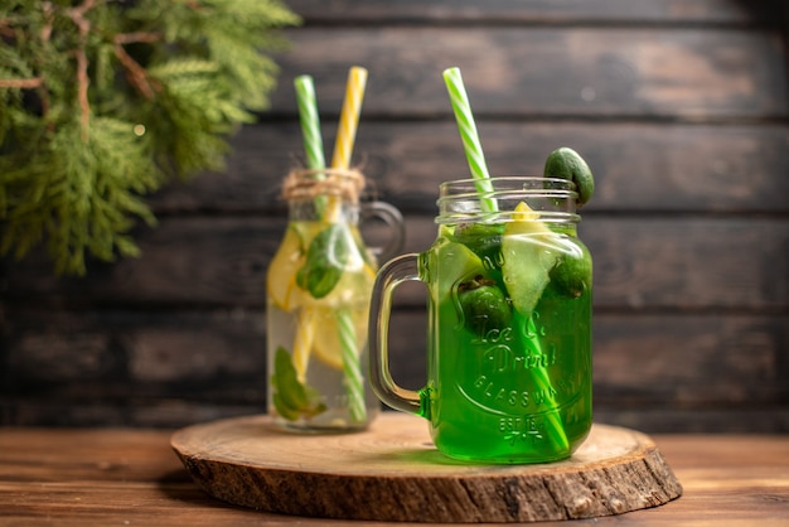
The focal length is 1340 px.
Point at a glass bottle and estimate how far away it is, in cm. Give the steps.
Pixel: (324, 303)
Edge pixels: (314, 429), (332, 169)
Apparent size = sqrt((332 - 314)^2 + (429 - 169)^2) = 261 px
Actual size: about 14.0 cm
Distance from the camera = focal length * actual size / apparent size = 1340 * 14.0 / 261 = 71.9 cm
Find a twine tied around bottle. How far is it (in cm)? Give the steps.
Pixel: (323, 184)
Edge pixels: (282, 184), (364, 183)
Apparent size = sqrt((364 - 282)^2 + (184 - 183)^2) = 82 px
Actual size: about 4.5 cm
Distance from the camera = focal length * actual size / apparent size = 1340 * 4.5 / 82 = 73.5 cm
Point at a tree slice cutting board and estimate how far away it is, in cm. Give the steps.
Pixel: (417, 473)
Edge pixels: (183, 462), (678, 484)
Apparent size = sqrt((678 - 183)^2 + (484 - 462)^2) = 495 px
Actual size: about 22.4 cm
Distance from the camera = focal length * actual size / apparent size = 1340 * 22.4 / 495 = 60.6 cm
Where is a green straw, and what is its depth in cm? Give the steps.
Pixel: (319, 163)
Edge pixels: (304, 77), (359, 420)
Apparent size = sqrt((359 - 304)^2 + (420 - 77)^2) = 347 px
Actual size: about 19.3 cm
Distance from the camera = focal length * actual size / apparent size = 1340 * 19.3 / 347 = 74.5 cm
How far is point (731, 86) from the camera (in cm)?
91.8
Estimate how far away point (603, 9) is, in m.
0.92
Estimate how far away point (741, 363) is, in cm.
91.3
